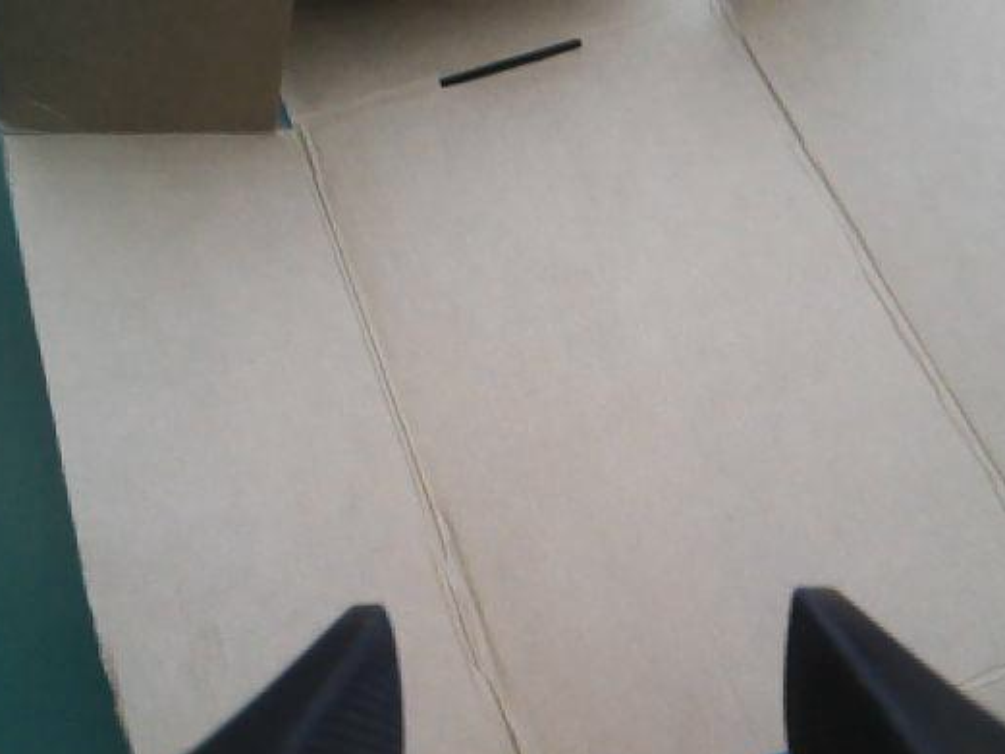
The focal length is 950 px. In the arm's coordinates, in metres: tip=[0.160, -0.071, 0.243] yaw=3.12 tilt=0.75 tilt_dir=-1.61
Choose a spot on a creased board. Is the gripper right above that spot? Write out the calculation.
Creased board: at (649, 348)
Where the gripper would land: (582, 746)
Gap right in the picture ≈ 0.026 m
Gap up in the picture ≈ 0.132 m
Picture right, in the arm's axes = (cos(yaw), sin(yaw)) = (cos(3.12), sin(3.12)) = (-1.000, 0.022)
Picture up, in the arm's axes = (-sin(yaw), cos(yaw)) = (-0.022, -1.000)
Move = gap right * picture right + gap up * picture up = 0.026 * (-1.000, 0.022) + 0.132 * (-0.022, -1.000) = (-0.029, -0.131) m
New position = tip + move = (0.160, -0.071) + (-0.029, -0.131) = (0.131, -0.202) m
Length of the move = sqrt((-0.029)^2 + (-0.131)^2) = 0.134 m
Lined up (within 0.02 m)? 0.134 >= 0.02, so no
